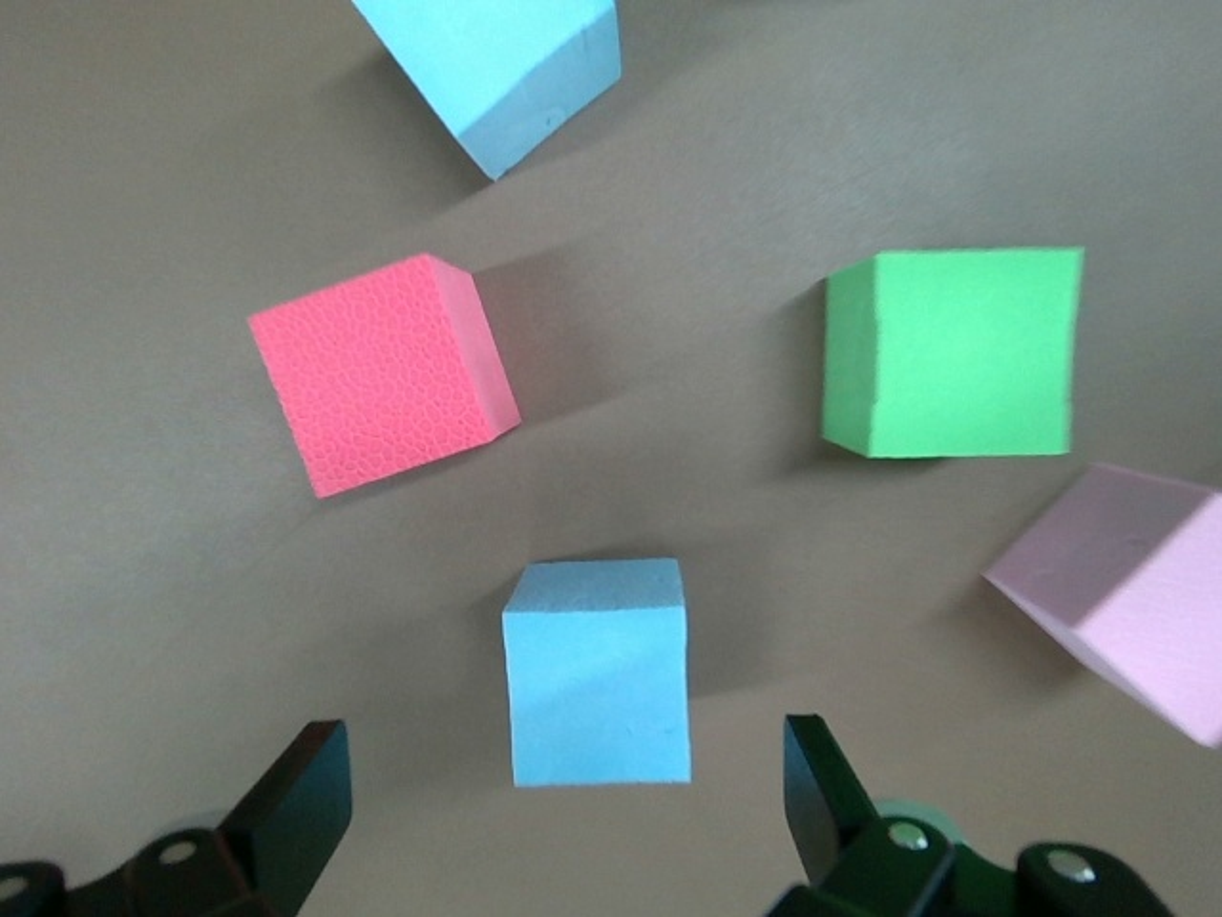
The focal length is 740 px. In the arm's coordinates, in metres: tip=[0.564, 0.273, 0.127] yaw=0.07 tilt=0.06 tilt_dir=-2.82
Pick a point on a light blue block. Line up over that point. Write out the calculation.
Light blue block: pixel (598, 671)
Spot straight below the gripper: (593, 617)
Gap right in the picture ≈ 0.002 m
Gap up in the picture ≈ -0.017 m
Picture right, in the arm's axes = (cos(yaw), sin(yaw)) = (cos(0.07), sin(0.07)) = (0.998, 0.070)
Picture up, in the arm's axes = (-sin(yaw), cos(yaw)) = (-0.070, 0.998)
Move = gap right × picture right + gap up × picture up = 0.002 × (0.998, 0.070) + (-0.017) × (-0.070, 0.998) = (0.003, -0.017) m
Goal = tip + move = (0.564, 0.273) + (0.003, -0.017) = (0.567, 0.256) m
Length of the move = √(0.003² + (-0.017)²) = 0.017 m
Already lined up (within 0.02 m)? 0.017 < 0.02, so yes
